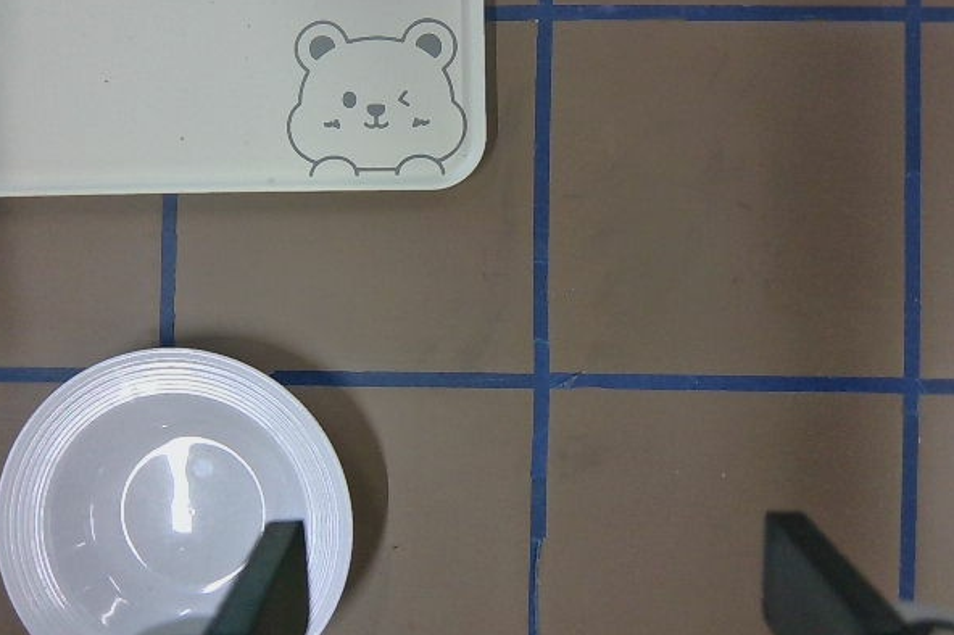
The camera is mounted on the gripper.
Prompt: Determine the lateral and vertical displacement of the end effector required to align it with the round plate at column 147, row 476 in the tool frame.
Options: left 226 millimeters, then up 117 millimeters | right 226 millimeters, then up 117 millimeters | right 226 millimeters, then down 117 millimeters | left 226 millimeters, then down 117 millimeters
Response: left 226 millimeters, then down 117 millimeters

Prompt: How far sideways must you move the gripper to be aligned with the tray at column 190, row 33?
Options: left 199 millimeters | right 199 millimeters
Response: left 199 millimeters

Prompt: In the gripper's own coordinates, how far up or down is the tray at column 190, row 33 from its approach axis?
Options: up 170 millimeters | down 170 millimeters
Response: up 170 millimeters

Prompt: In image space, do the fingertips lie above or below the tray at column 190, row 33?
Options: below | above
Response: below

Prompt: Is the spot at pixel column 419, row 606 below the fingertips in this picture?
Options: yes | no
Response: yes

